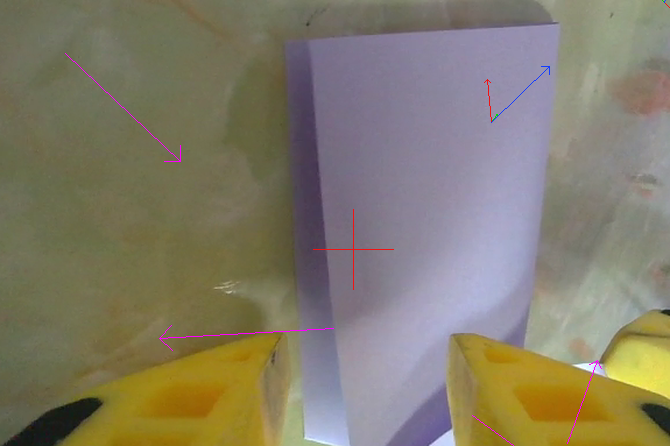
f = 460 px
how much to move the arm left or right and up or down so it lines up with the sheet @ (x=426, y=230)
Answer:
Right: 1.5 centimeters, up: 0.5 centimeters
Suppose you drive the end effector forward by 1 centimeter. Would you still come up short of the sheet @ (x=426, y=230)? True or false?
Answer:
True
